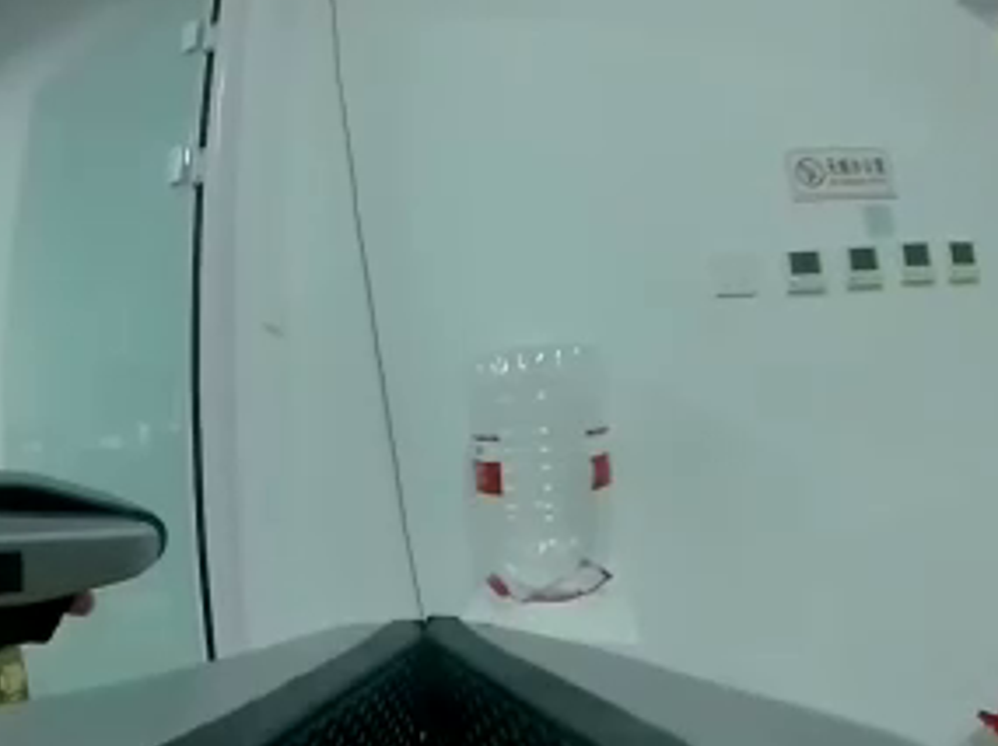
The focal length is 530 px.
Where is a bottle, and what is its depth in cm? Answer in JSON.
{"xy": [544, 474], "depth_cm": 84.5}
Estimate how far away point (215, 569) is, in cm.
95.2
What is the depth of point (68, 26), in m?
1.34
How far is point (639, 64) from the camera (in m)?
1.09
